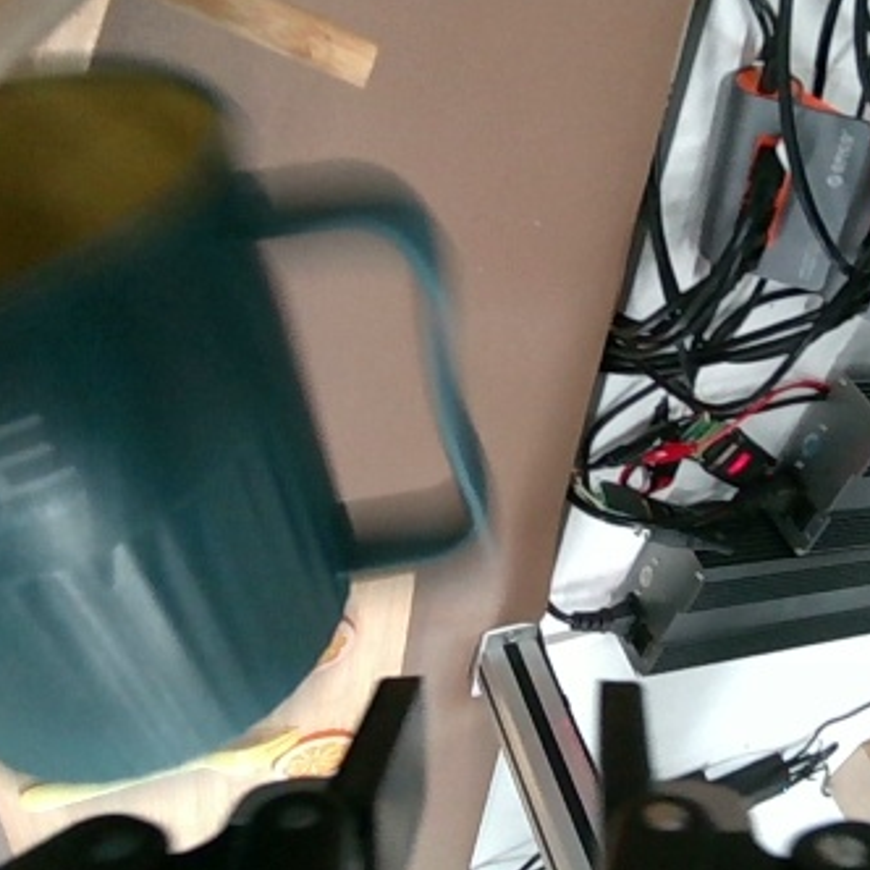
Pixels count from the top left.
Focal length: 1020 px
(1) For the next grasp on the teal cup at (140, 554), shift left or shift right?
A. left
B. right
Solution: A. left
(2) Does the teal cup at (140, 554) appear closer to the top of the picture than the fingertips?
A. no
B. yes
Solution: B. yes
